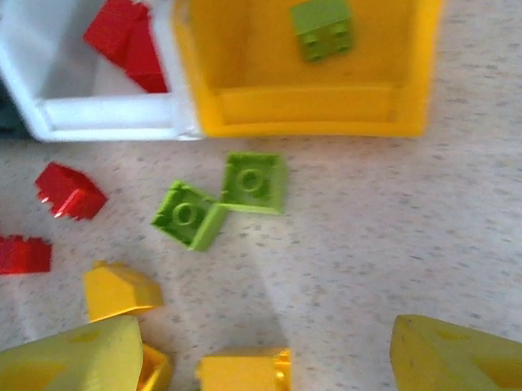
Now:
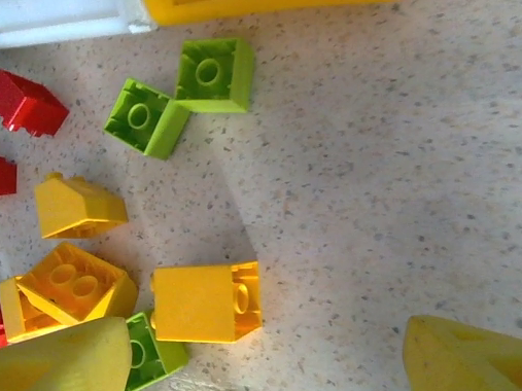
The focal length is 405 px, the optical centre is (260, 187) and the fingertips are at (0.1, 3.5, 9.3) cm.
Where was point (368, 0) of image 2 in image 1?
[387, 135]
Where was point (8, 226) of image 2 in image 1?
[40, 304]
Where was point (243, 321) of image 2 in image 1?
out of view
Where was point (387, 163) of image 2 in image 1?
[402, 265]
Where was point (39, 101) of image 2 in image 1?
[84, 191]
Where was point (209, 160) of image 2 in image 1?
[244, 253]
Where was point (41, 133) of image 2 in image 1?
[81, 217]
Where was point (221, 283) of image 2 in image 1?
[266, 371]
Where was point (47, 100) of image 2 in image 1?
[89, 188]
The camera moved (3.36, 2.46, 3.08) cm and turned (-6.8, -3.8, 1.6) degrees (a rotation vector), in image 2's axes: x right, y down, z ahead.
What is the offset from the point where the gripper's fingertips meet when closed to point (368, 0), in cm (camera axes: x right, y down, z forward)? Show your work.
Same point in image 1: (387, 135)
Lens distortion: small
Corrected for the turn = (387, 135) rotated by (6.8, 3.8, -1.6) degrees = (418, 79)
Shift in y = 79 - 0 = 79 px
Pixels from centre = 79 - 187 = -108 px
Depth = (focal length · move down - pixels from centre · move ahead) / shift = (405 · 2.46 - (-108) · 3.08) / 79 = (996.3 - (-332.64)) / 79 = 1328.94 / 79 = 16.8 cm
Right of the camera = (x - centre x) · depth / focal length = (368 - 260) · 16.8 / 405 = 4.5 cm
Down from the camera = (y - centre y) · depth / focal length = (0 - 187) · 16.8 / 405 = -7.8 cm
From the fingertips = (right, down, depth) - fingertips = (4.5, -7.8, 16.8) - (0.1, 3.5, 9.3) = (4.4, -11.3, 7.5) cm
Between the fingers? no
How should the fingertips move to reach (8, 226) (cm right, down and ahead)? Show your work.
Same point in image 1: (40, 304)
Lens distortion: small
Corrected for the turn = (40, 304) rotated by (6.8, 3.8, -1.6) degrees = (81, 256)
Shift in x = 81 - 8 = 73 px
Pixels from centre = 81 - 260 = -179 px
Depth = (focal length · move right - pixels from centre · move ahead) / shift = (405 · 3.36 - (-179) · 3.08) / 73 = (1360.8 - (-551.32)) / 73 = 1912.12 / 73 = 26.2 cm
Right of the camera ≈ -16.5 cm
Down from the camera ≈ 2.6 cm
From the fingertips = (right, down, depth) - fingertips = (-16.5, 2.6, 26.2) - (0.1, 3.5, 9.3) = (-16.6, -0.9, 16.9) cm
Between the fingers? no
